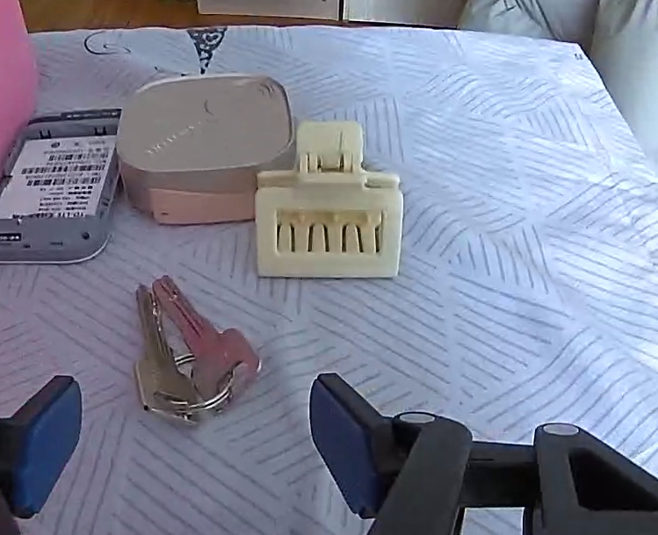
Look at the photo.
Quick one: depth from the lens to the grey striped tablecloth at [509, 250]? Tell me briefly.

Estimated at 24.5cm.

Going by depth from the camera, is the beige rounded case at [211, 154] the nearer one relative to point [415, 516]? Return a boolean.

False

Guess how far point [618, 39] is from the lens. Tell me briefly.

It's roughly 62.8cm from the lens.

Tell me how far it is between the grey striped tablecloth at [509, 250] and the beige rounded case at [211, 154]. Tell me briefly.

Just about 12.0cm.

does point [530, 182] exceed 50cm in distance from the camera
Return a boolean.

False

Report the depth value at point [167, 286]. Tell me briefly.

I'd estimate 22.1cm.

